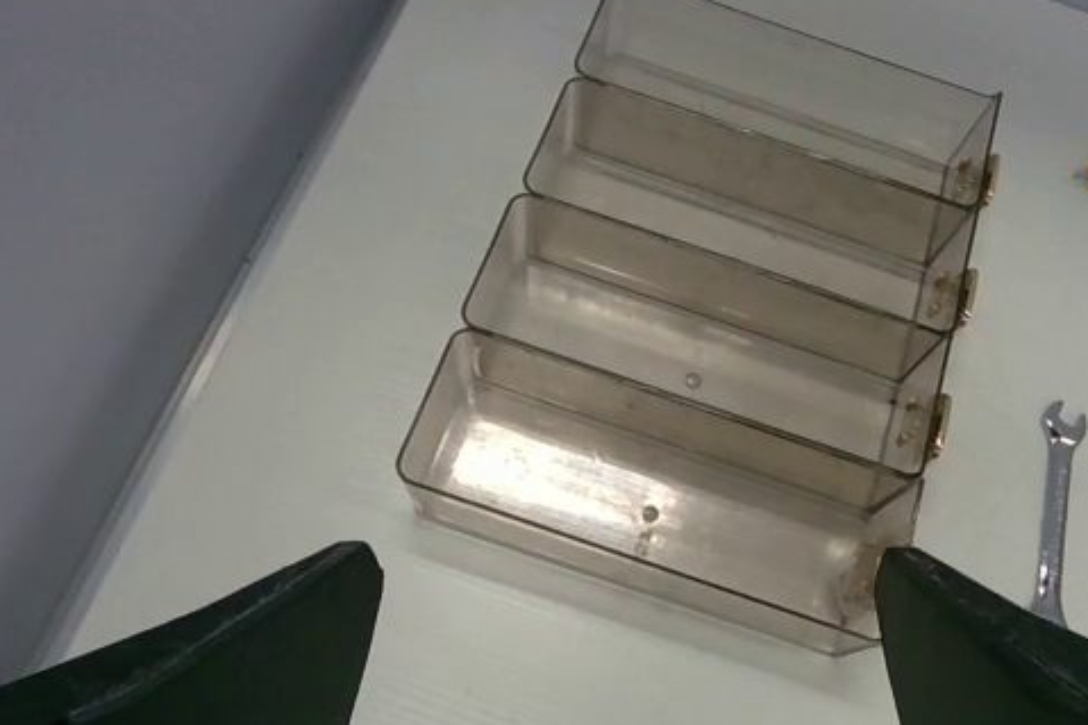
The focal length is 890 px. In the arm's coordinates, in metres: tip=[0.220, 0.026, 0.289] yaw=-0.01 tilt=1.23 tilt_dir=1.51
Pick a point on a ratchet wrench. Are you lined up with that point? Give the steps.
Ratchet wrench: pixel (1064, 437)
Going straight down, the gripper lands at: (564, 702)
Offset right in the image: about 0.270 m
Offset up in the image: about 0.145 m
Image right, in the arm's axes = (cos(yaw), sin(yaw)) = (cos(-0.01), sin(-0.01)) = (1.000, -0.010)
Image up, in the arm's axes = (-sin(yaw), cos(yaw)) = (0.010, 1.000)
Move = offset right * image right + offset up * image up = 0.270 * (1.000, -0.010) + 0.145 * (0.010, 1.000) = (0.271, 0.142) m
Goal = tip + move = (0.220, 0.026) + (0.271, 0.142) = (0.491, 0.168) m
Length of the move = sqrt(0.271^2 + 0.142^2) = 0.306 m
Lined up (within 0.02 m)? 0.306 >= 0.02, so no
